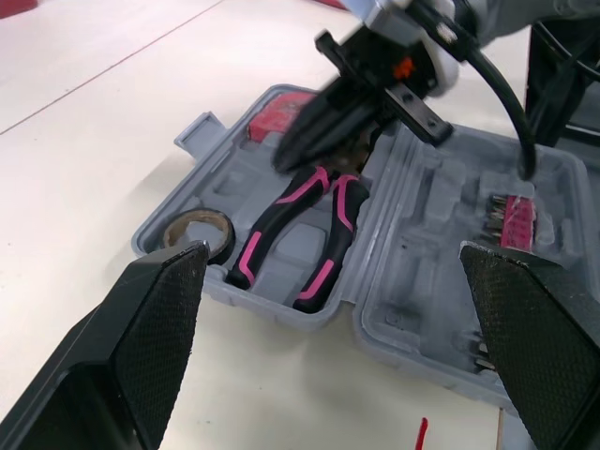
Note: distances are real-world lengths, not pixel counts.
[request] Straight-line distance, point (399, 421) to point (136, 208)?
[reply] 200 millimeters
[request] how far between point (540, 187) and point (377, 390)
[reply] 197 millimeters
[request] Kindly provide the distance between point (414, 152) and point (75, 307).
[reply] 237 millimeters
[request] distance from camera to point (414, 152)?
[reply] 267 millimeters
